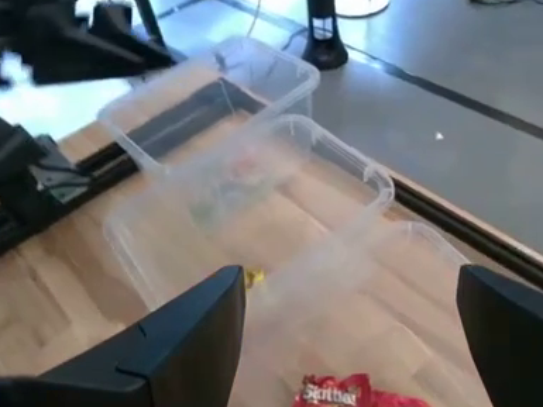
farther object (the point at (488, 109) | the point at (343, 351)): the point at (488, 109)
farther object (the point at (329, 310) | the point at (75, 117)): the point at (75, 117)
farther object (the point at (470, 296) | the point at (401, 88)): the point at (401, 88)
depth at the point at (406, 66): 2.42 m
